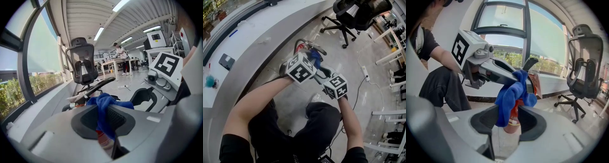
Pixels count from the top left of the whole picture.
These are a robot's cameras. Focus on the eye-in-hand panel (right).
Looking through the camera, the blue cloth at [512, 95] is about 87 millimeters away.
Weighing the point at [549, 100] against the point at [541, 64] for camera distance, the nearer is the point at [549, 100].
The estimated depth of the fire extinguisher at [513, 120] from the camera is 186 millimeters.
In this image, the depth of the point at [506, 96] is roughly 87 millimeters.
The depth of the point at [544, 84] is 613 millimeters.
